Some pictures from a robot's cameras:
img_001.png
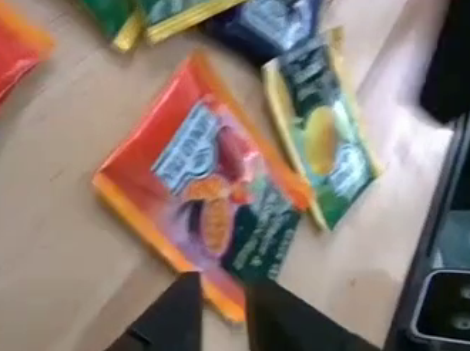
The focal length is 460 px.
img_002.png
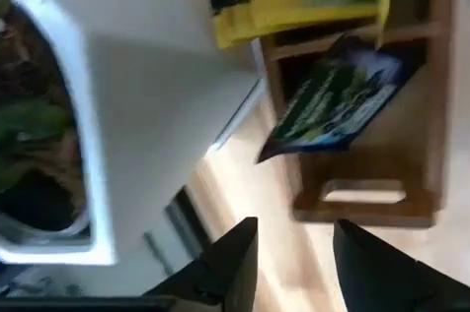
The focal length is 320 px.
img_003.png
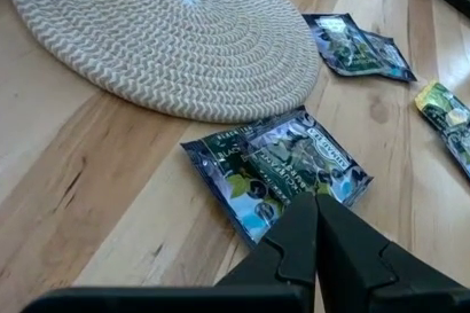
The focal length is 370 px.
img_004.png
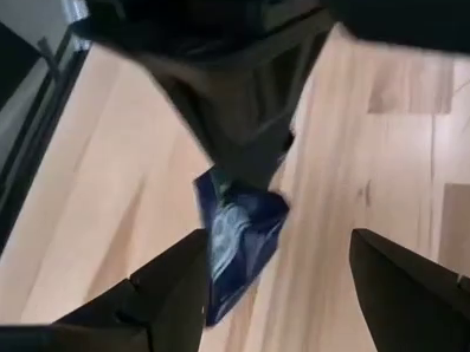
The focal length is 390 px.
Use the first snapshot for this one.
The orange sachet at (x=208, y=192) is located 5.3 cm from the end effector's fingertips.
